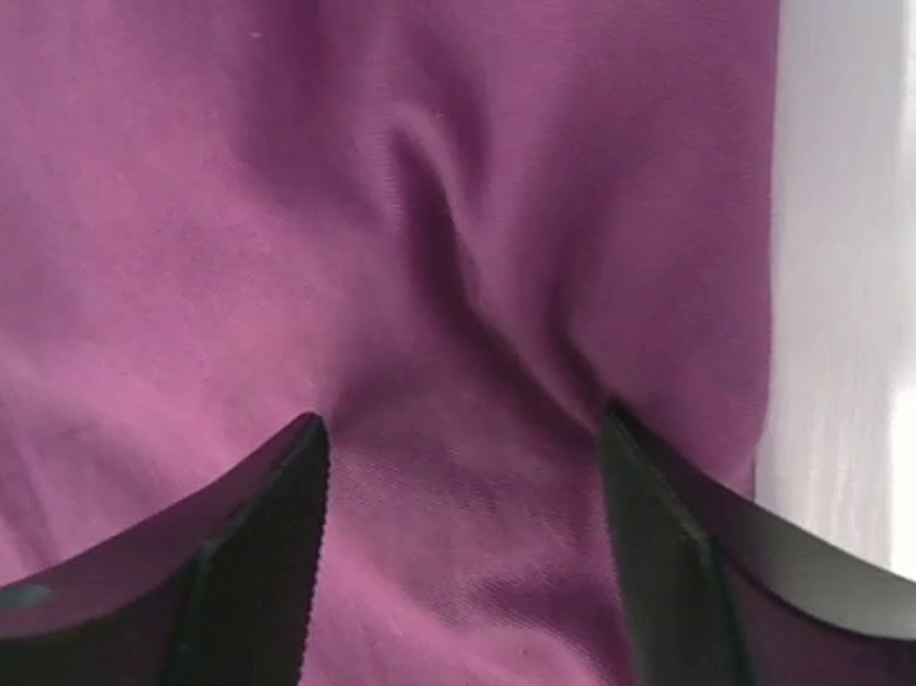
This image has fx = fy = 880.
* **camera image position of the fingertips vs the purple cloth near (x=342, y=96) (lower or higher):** lower
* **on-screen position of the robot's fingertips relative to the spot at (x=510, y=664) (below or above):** above
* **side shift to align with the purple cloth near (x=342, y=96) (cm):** left by 2.1
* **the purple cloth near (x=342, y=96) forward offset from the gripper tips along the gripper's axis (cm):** 4.3
